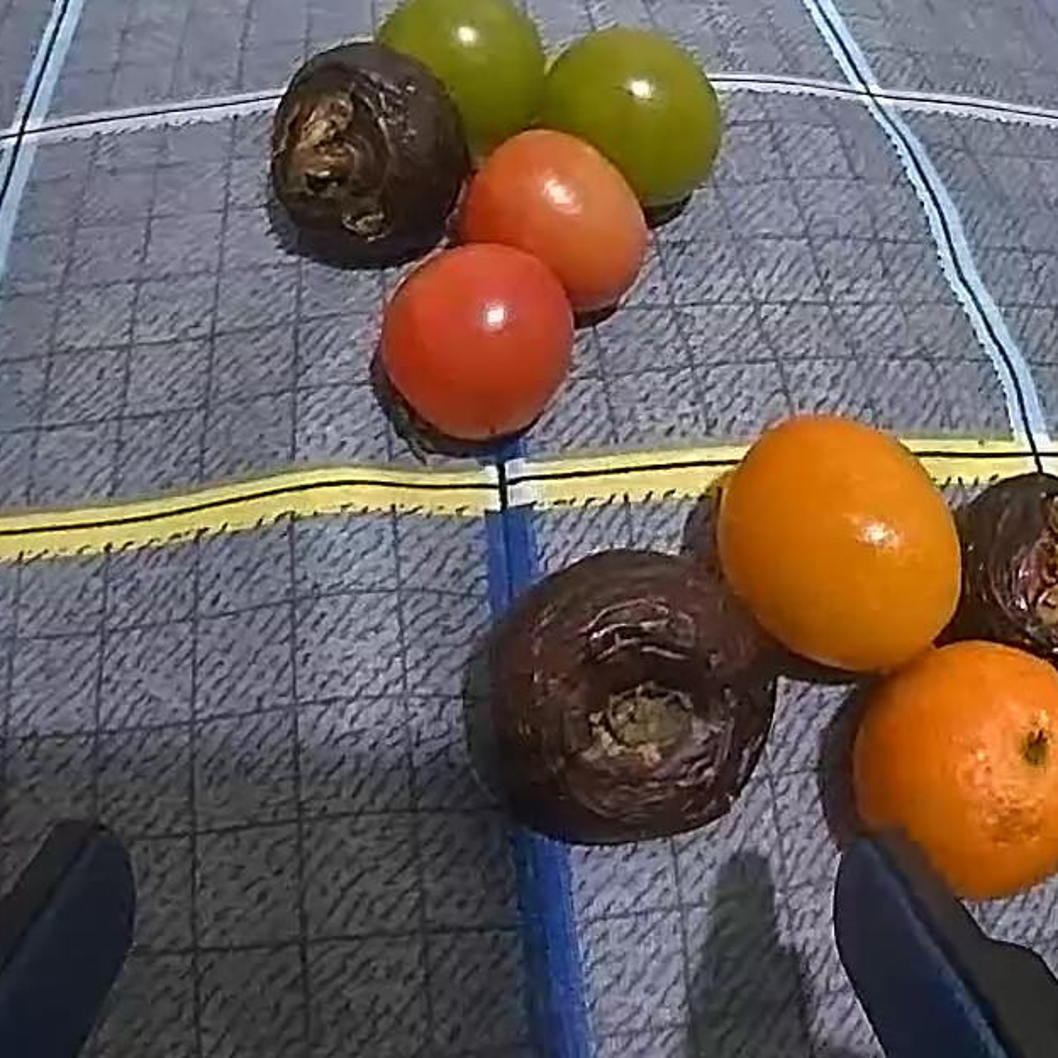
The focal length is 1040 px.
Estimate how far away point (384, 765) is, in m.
0.15
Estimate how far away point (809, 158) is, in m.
0.21
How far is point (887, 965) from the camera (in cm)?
9.6
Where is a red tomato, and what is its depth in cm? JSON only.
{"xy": [546, 195], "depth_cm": 16.7}
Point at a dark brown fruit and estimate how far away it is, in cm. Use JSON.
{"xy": [631, 685], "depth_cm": 13.0}
